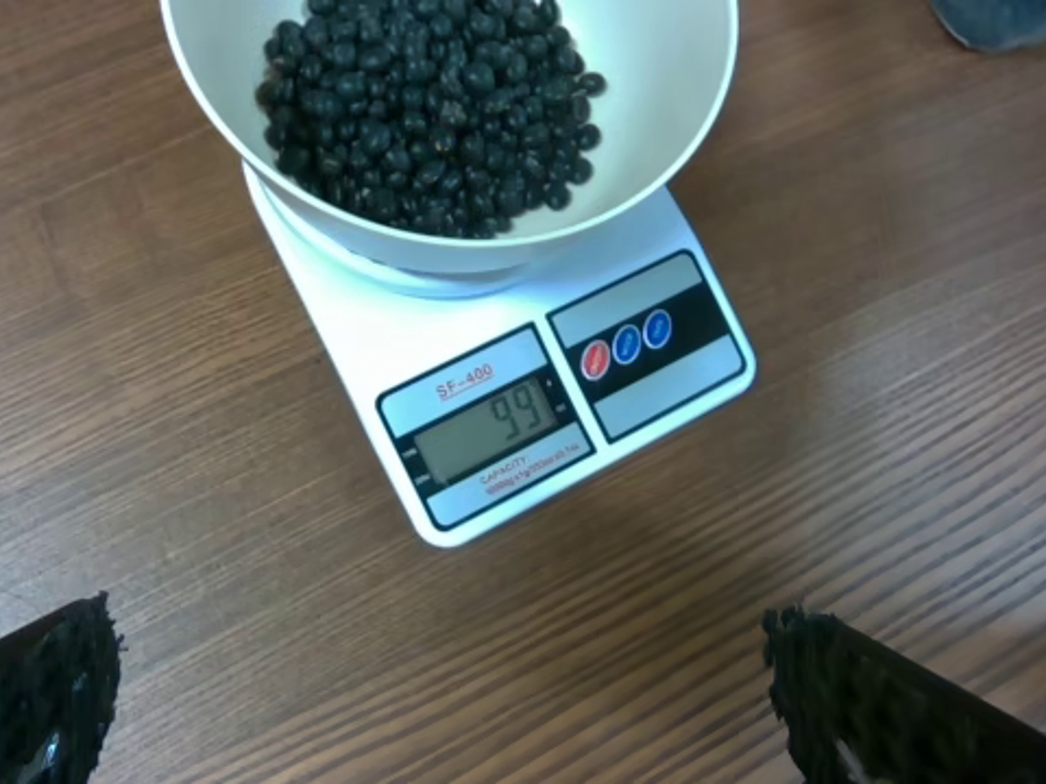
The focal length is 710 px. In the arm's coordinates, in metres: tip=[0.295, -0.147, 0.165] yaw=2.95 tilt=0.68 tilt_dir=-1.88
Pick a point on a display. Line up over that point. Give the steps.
Display: at (506, 421)
Spot straight below the gripper: (414, 582)
Gap right in the picture ≈ 0.032 m
Gap up in the picture ≈ 0.059 m
Picture right, in the arm's axes = (cos(yaw), sin(yaw)) = (cos(2.95), sin(2.95)) = (-0.982, 0.190)
Picture up, in the arm's axes = (-sin(yaw), cos(yaw)) = (-0.190, -0.982)
Move = gap right · picture right + gap up · picture up = 0.032 · (-0.982, 0.190) + 0.059 · (-0.190, -0.982) = (-0.043, -0.052) m
New position = tip + move = (0.295, -0.147) + (-0.043, -0.052) = (0.252, -0.199) m
Distance to move = √((-0.043)² + (-0.052)²) = 0.067 m
Lined up already (within 0.02 m)? 0.067 ≥ 0.02, so no
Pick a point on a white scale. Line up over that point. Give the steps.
White scale: at (519, 373)
Spot straight below the gripper: (414, 582)
Gap right in the picture ≈ 0.037 m
Gap up in the picture ≈ 0.077 m
Picture right, in the arm's axes = (cos(yaw), sin(yaw)) = (cos(2.95), sin(2.95)) = (-0.982, 0.190)
Picture up, in the arm's axes = (-sin(yaw), cos(yaw)) = (-0.190, -0.982)
Move = gap right · picture right + gap up · picture up = 0.037 · (-0.982, 0.190) + 0.077 · (-0.190, -0.982) = (-0.051, -0.069) m
New position = tip + move = (0.295, -0.147) + (-0.051, -0.069) = (0.244, -0.216) m
Distance to move = √((-0.051)² + (-0.069)²) = 0.086 m
Lined up already (within 0.02 m)? 0.086 ≥ 0.02, so no
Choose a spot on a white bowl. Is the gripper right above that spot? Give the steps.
White bowl: at (657, 42)
Spot straight below the gripper: (414, 582)
Gap right in the picture ≈ 0.077 m
Gap up in the picture ≈ 0.184 m
Picture right, in the arm's axes = (cos(yaw), sin(yaw)) = (cos(2.95), sin(2.95)) = (-0.982, 0.190)
Picture up, in the arm's axes = (-sin(yaw), cos(yaw)) = (-0.190, -0.982)
Move = gap right · picture right + gap up · picture up = 0.077 · (-0.982, 0.190) + 0.184 · (-0.190, -0.982) = (-0.111, -0.166) m
New position = tip + move = (0.295, -0.147) + (-0.111, -0.166) = (0.184, -0.313) m
Distance to move = √((-0.111)² + (-0.166)²) = 0.200 m
Lined up (within 0.02 m)? 0.200 ≥ 0.02, so no
